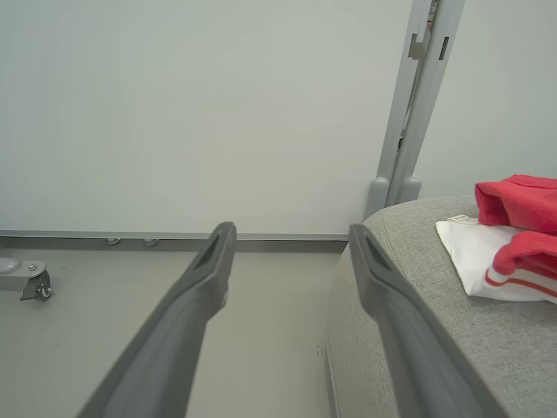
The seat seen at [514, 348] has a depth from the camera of 17.2 centimeters.
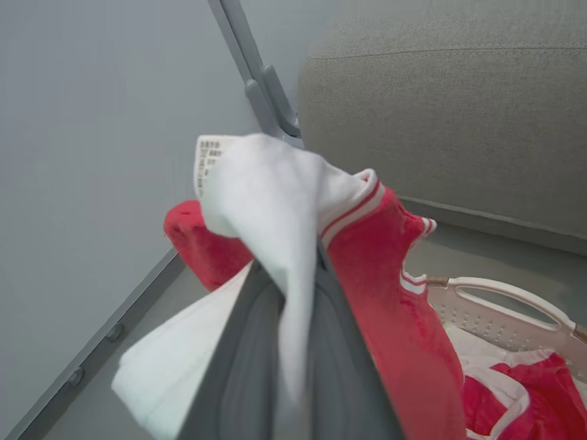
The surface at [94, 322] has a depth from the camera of 56.5 centimeters.
